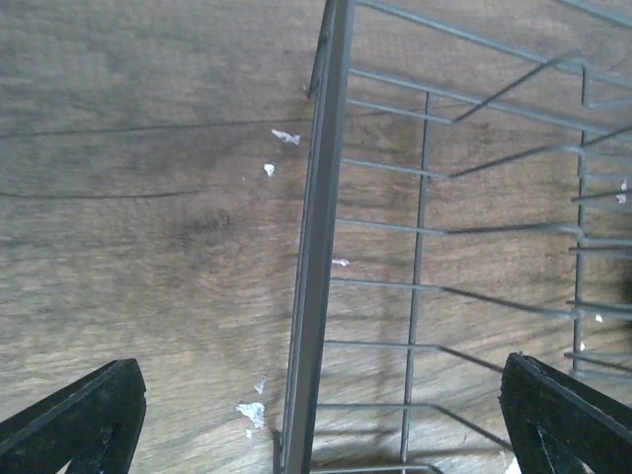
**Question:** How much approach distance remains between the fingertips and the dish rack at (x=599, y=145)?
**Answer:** About 19.0 centimeters.

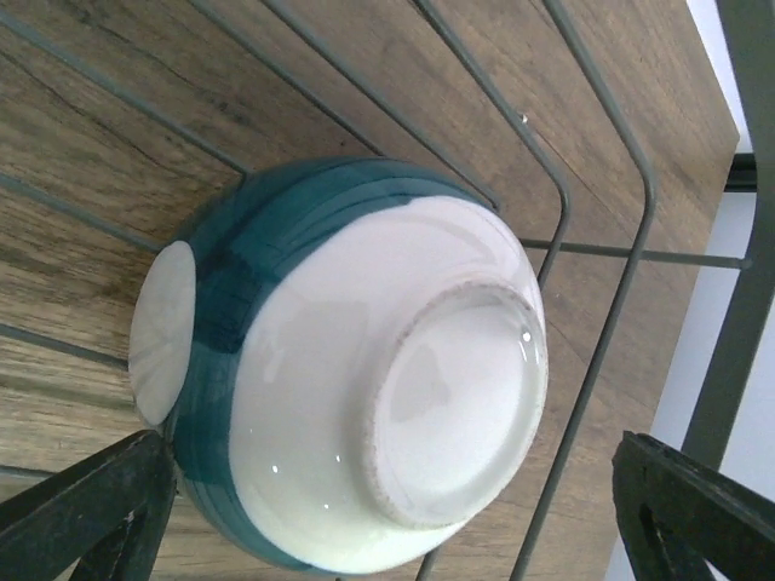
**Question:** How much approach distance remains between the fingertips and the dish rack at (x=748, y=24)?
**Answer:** About 4.8 centimeters.

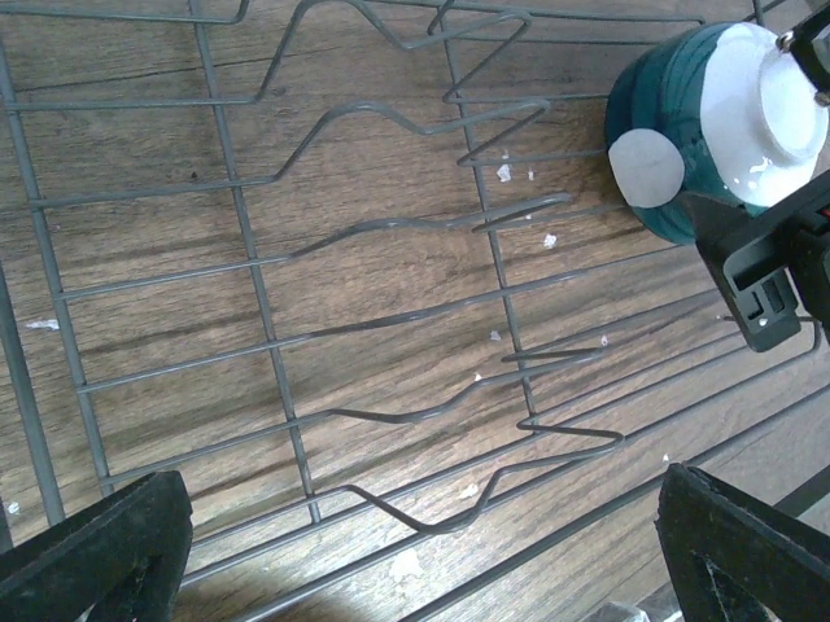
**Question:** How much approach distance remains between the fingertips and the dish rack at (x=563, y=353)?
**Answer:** About 16.7 centimeters.

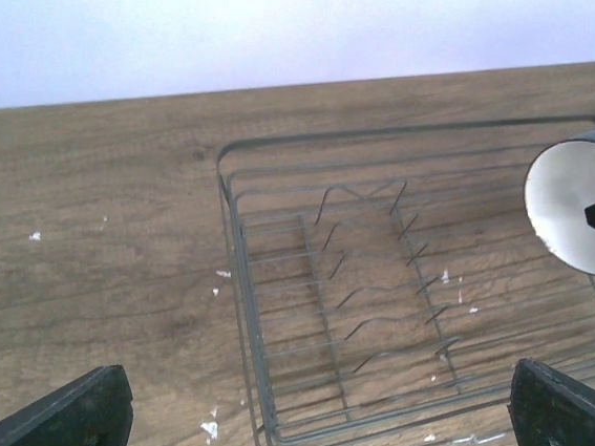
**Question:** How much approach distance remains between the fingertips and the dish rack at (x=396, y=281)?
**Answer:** About 30.2 centimeters.

